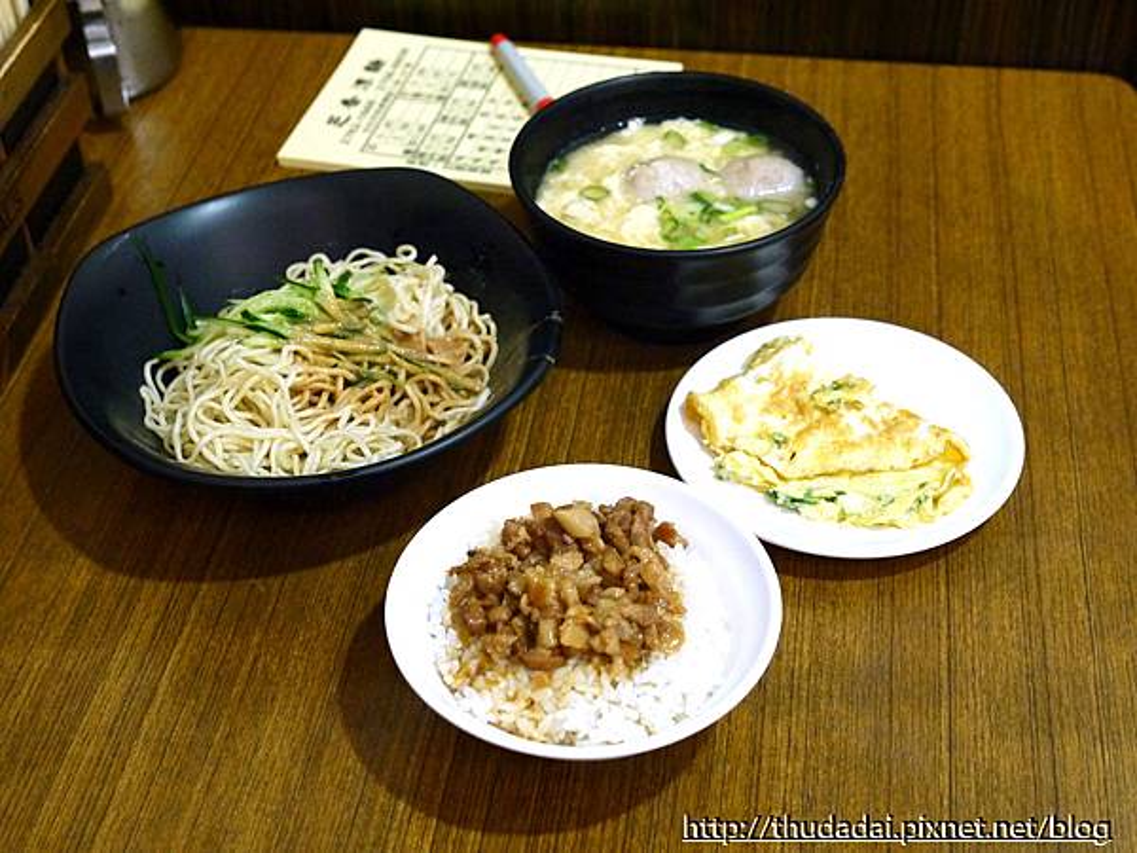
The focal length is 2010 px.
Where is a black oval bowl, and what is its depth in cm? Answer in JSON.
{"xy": [256, 260], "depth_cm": 82.1}
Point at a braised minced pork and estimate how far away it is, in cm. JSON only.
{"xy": [571, 588], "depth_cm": 66.7}
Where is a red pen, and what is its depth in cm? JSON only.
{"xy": [520, 72], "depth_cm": 96.2}
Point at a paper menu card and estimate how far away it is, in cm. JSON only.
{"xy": [433, 107], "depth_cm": 95.4}
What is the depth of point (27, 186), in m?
0.830
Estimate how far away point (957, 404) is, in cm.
76.4
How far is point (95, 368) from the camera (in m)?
0.759
